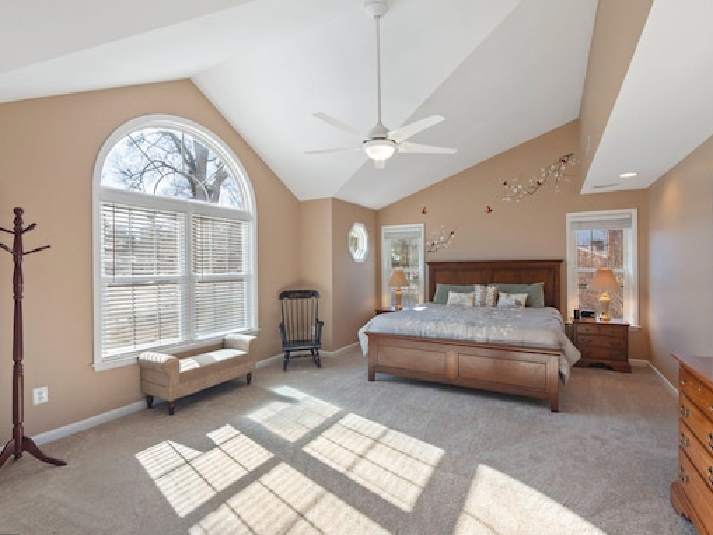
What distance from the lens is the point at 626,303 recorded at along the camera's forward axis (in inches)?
195

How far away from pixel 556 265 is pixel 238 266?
14.9 feet

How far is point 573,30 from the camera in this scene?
3.13m

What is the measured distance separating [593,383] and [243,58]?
5160mm

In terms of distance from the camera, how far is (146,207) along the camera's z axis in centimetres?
365

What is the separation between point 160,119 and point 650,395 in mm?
5798

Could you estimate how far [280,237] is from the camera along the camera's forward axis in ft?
17.5

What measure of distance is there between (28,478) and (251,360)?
2.00 m

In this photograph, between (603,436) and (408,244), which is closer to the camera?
(603,436)

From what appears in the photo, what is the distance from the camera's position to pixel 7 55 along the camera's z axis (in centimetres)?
203

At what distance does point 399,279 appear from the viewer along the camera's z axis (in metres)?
6.01

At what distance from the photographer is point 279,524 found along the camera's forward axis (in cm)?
197

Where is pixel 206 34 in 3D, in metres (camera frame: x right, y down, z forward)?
(-1.02, -1.60, 2.53)

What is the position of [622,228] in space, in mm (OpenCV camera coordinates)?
(3796, -545, 4975)

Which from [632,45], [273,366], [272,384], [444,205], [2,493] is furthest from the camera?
[444,205]

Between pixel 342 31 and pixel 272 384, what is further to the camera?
pixel 272 384

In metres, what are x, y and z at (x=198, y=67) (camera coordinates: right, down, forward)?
(-1.47, -1.87, 3.45)

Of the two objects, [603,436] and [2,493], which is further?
[603,436]

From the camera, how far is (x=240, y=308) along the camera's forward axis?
476 centimetres

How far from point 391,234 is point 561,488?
5012 millimetres

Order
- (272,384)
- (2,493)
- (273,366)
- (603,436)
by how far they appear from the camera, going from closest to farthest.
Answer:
(2,493), (603,436), (272,384), (273,366)

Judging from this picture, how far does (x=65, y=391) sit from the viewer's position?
307cm

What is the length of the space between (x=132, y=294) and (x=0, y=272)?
975 millimetres
